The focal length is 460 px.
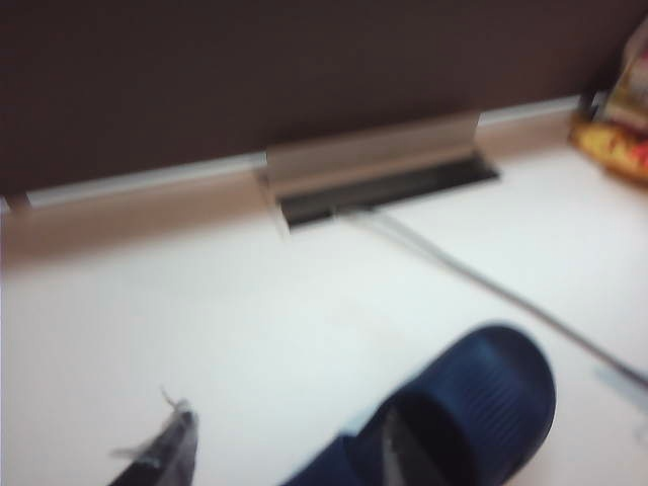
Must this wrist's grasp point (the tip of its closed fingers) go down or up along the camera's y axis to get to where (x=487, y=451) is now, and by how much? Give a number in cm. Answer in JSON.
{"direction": "down", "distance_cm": 12.0}

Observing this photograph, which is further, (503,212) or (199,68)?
(503,212)

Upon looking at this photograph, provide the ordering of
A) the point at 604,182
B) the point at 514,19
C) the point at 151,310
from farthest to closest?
the point at 604,182 → the point at 514,19 → the point at 151,310

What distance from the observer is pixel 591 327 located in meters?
0.58

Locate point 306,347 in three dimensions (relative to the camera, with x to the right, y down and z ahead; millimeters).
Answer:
(-30, 116, 516)

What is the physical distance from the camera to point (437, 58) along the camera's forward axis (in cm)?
66.7

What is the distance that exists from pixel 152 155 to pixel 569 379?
58.4 centimetres

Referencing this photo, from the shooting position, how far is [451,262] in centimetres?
62.7

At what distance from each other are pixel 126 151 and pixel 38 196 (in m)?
0.13

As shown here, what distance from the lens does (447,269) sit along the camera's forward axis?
24.36 inches

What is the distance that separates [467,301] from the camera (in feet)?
1.93

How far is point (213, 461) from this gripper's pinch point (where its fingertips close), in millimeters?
384

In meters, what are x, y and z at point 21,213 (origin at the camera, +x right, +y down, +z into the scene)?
(-0.399, -0.040, 0.593)

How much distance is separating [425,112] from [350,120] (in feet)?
0.44

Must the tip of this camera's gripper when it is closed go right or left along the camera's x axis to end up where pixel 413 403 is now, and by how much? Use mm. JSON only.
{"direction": "right", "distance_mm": 75}

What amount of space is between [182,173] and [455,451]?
512 mm

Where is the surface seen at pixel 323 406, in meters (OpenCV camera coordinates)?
(-0.009, 0.167, 0.474)

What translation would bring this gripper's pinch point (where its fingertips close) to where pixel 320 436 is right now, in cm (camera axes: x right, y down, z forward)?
(-0.3, 15.1, 35.8)

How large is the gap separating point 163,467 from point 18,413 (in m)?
0.46

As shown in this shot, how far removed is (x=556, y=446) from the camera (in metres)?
0.48

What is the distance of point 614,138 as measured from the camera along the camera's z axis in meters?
0.81

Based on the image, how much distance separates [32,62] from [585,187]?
0.80 m

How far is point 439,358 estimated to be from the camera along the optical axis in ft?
1.35

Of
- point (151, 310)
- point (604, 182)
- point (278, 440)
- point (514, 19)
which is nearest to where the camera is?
point (278, 440)

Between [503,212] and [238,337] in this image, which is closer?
[238,337]

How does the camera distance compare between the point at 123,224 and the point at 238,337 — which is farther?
the point at 123,224

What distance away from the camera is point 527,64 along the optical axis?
74.7cm
